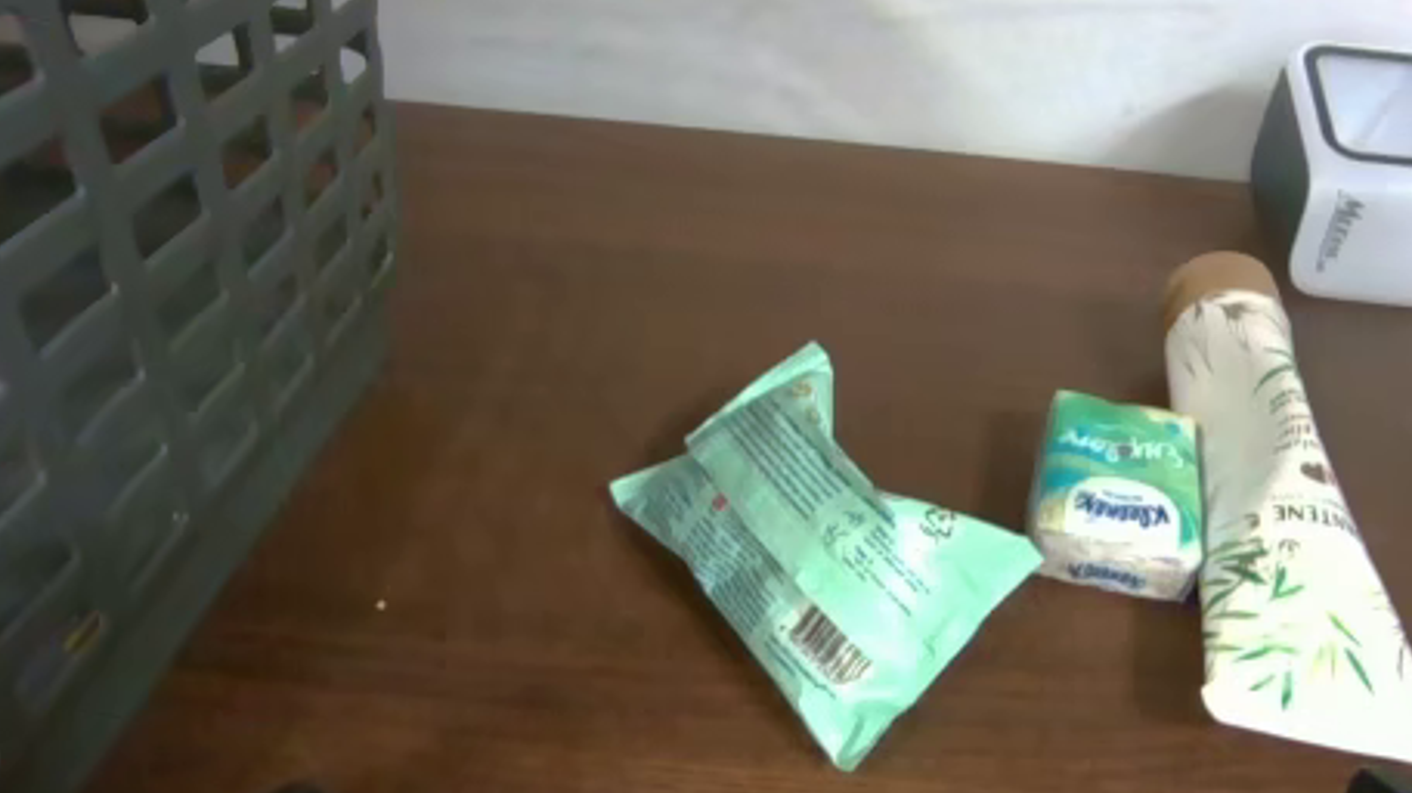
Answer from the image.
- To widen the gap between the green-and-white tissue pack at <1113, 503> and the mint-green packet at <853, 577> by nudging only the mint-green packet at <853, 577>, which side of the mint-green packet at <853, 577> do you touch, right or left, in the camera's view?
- Right.
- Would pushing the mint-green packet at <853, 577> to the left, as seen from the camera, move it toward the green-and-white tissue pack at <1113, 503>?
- No.
